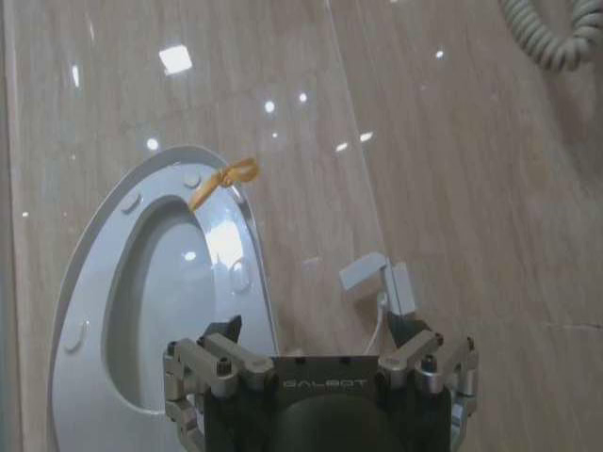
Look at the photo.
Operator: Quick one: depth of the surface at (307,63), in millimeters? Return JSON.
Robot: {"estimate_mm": 934}
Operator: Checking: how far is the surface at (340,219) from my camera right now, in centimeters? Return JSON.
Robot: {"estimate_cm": 86.2}
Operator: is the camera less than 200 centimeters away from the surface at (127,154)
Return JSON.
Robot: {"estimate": true}
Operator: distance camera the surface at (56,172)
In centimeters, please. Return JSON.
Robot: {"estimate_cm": 91.6}
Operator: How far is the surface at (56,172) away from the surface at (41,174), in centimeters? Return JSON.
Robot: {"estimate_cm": 4.4}
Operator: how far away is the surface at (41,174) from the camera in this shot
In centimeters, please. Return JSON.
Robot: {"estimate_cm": 91.8}
